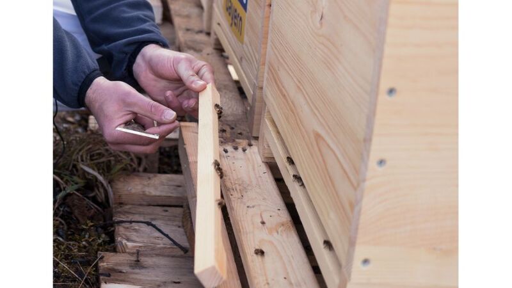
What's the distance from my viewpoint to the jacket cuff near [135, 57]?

In camera coordinates, the jacket cuff near [135, 57] has a depth of 5.8 feet.

